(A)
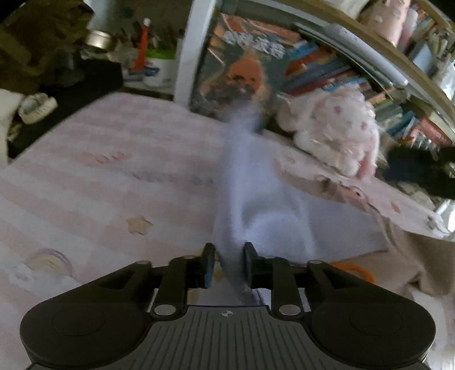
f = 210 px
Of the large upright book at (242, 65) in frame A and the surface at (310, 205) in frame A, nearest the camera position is the surface at (310, 205) in frame A.
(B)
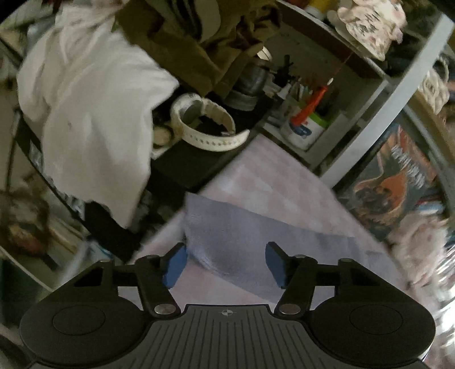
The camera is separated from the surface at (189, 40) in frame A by 35 cm.
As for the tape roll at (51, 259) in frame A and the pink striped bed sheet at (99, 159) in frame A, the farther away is the pink striped bed sheet.
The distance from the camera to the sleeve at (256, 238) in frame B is 22 cm.
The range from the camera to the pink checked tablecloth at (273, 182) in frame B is 32 cm.
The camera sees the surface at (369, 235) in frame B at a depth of 41 cm.
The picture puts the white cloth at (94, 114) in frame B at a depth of 18 cm.
